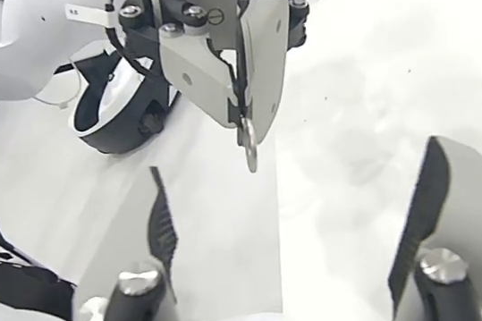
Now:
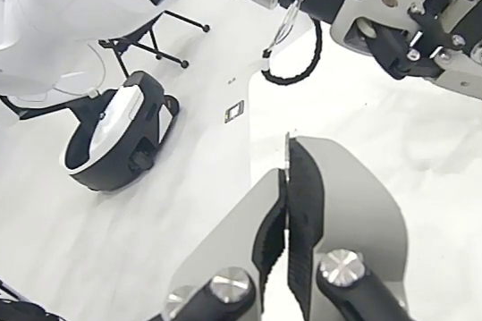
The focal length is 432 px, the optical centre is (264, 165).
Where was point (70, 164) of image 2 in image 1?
[79, 126]
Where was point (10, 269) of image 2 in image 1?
[21, 232]
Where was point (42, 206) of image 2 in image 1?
[53, 168]
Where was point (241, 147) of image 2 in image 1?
hidden
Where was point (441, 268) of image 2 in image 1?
out of view
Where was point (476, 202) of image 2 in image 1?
out of view
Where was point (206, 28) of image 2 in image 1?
out of view
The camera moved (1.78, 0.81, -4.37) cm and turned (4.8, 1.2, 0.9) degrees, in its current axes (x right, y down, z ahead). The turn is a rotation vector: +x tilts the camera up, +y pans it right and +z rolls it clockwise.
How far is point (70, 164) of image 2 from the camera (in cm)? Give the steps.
In image 1: (79, 126)
Lens distortion: small
Without the rotation = (79, 126) rotated by (-4.8, -1.2, -0.9) degrees = (69, 165)
Parallax in x = 69 - 70 = -1 px, too small to triangulate
Depth by eye ~ 262.3 cm
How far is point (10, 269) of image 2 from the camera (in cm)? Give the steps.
In image 1: (21, 232)
Lens distortion: too large to triangulate
Depth by eye ~ 298.9 cm
